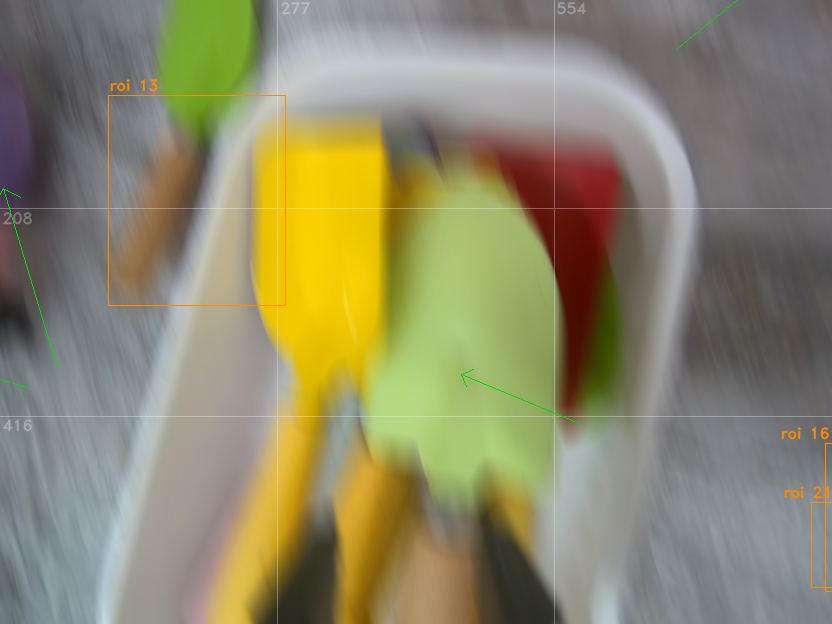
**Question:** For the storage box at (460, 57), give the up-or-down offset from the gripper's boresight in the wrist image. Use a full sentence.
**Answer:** In gripper coordinates, the vertical delta from the gripper's pointing axis to the storage box at (460, 57) is 7.4 cm up.

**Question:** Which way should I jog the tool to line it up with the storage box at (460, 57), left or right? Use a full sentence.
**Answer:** To reach the storage box at (460, 57), the hand has to go right.

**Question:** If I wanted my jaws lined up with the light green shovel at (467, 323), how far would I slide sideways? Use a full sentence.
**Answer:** Seen from the wrist camera, the light green shovel at (467, 323) is offset from the fingertips by 1.8 cm to the right.

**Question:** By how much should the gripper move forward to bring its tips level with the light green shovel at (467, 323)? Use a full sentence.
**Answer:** For the fingertips to be even with the light green shovel at (467, 323), the arm must advance 7.7 cm.

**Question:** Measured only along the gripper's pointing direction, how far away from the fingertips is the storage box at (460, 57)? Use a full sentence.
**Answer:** For the fingertips to be even with the storage box at (460, 57), the arm must advance 10.7 cm.

